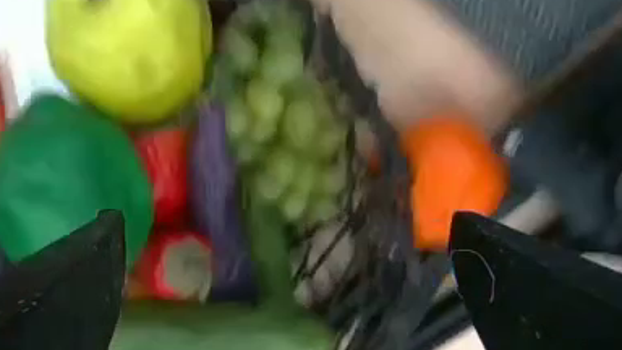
With the surface at (157, 133) set to zero depth, the surface at (561, 25) sits at 3.1 inches.
The difference in camera distance, the surface at (310, 260) minus the surface at (183, 161), is 5.6 inches.
Ranking the yellow-green lemon at pixel (127, 29) and the surface at (274, 114) by depth, the farther comes out as the surface at (274, 114).
From the lens, the surface at (587, 281) is about 3.1 inches away.
